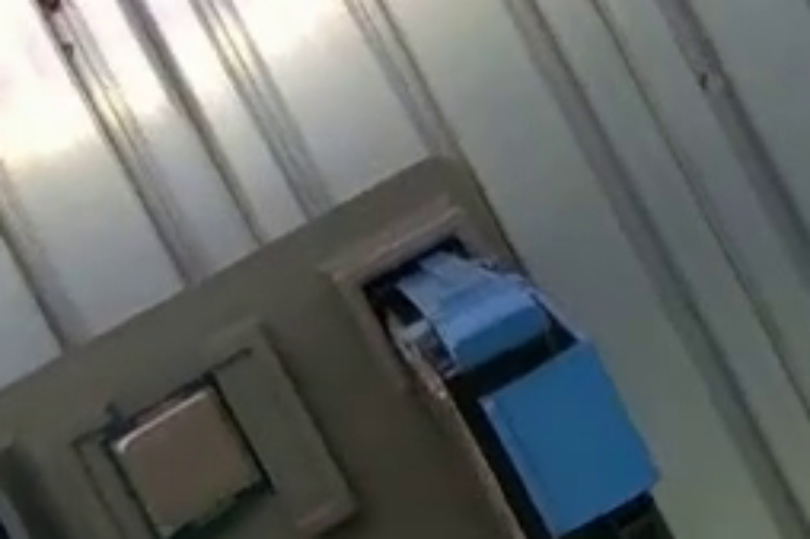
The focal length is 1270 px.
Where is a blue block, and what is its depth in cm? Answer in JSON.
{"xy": [572, 441], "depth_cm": 20.7}
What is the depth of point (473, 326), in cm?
20.3
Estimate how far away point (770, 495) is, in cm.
37.1
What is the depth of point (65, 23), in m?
0.371
